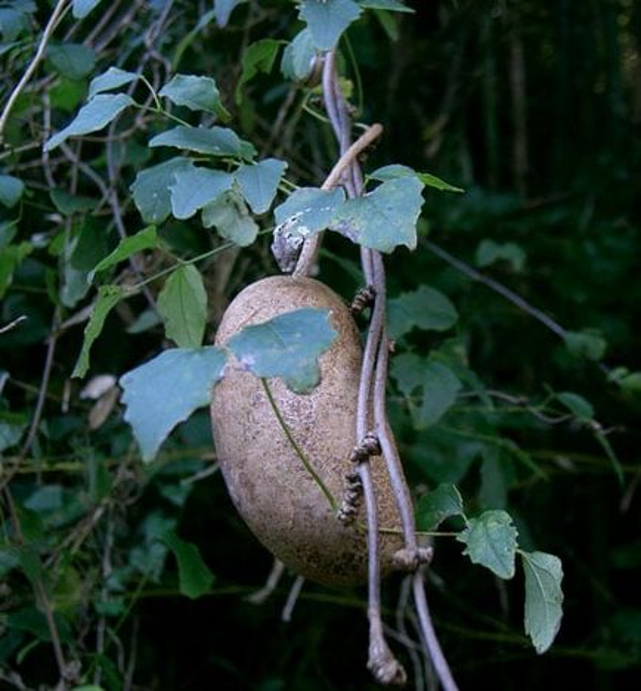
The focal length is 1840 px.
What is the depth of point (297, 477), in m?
0.84
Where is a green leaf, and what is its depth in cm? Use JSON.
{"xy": [169, 392], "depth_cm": 75.0}
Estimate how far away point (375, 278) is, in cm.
88.9
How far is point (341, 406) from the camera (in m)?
0.85
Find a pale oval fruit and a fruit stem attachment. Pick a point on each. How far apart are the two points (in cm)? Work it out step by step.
Pale oval fruit: pixel (312, 430), depth ≈ 84.5 cm
Fruit stem attachment: pixel (328, 185), depth ≈ 87.2 cm
Difference across the image ≈ 11.5 cm
Depth difference = 87.2 − 84.5 = 2.7 cm
Distance = √(difference across the image² + depth difference²) = √(11.5² + 2.7²) = 11.8 cm
